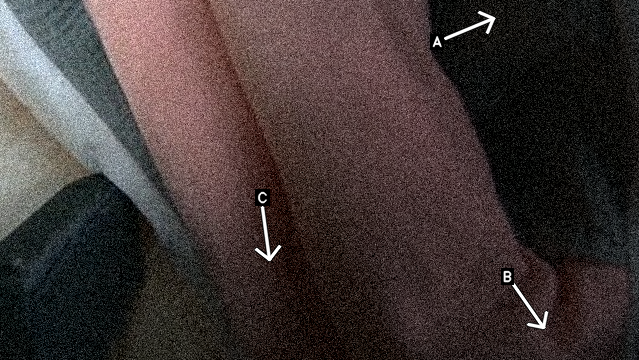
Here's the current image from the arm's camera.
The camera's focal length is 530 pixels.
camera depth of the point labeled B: 61 mm
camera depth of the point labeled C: 72 mm
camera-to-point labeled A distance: 62 mm
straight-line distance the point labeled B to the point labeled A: 36 mm
